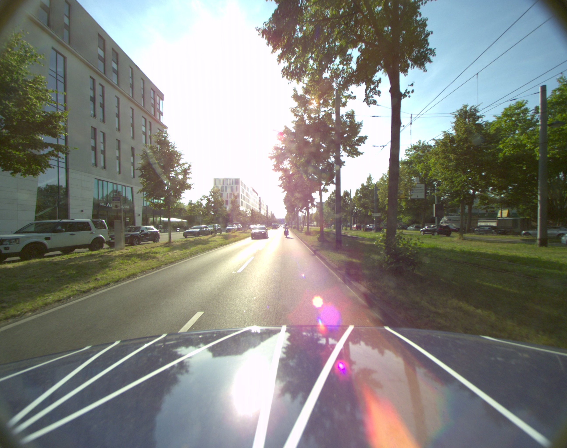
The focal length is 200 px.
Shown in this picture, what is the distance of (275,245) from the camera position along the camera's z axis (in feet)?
50.9

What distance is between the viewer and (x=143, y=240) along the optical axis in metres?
15.4

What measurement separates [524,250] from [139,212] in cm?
4001

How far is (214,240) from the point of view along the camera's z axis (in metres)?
20.3

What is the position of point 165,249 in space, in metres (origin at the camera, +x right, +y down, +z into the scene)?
(-7.62, 1.51, 12.69)

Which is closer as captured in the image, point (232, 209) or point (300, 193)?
point (300, 193)

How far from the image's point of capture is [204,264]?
28.1ft

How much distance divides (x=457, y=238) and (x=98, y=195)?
37064mm

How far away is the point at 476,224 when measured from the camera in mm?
41540

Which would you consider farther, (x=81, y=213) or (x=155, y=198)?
(x=81, y=213)

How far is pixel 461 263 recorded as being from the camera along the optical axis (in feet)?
23.9

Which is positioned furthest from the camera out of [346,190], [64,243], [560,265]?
[346,190]

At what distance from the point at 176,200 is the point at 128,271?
28.0ft

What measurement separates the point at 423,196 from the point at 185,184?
3185cm

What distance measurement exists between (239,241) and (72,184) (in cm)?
1841

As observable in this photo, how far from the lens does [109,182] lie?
82.7ft

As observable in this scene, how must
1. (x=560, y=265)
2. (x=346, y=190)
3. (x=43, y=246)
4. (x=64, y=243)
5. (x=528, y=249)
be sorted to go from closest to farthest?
1. (x=560, y=265)
2. (x=43, y=246)
3. (x=64, y=243)
4. (x=528, y=249)
5. (x=346, y=190)

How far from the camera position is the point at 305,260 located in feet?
29.4

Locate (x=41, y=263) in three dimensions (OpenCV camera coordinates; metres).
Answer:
(-9.86, 1.50, 8.06)

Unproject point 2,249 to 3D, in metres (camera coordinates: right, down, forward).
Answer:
(-11.13, 0.91, 7.86)

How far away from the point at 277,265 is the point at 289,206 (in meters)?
36.9

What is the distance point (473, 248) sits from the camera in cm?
1139

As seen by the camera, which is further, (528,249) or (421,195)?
(421,195)
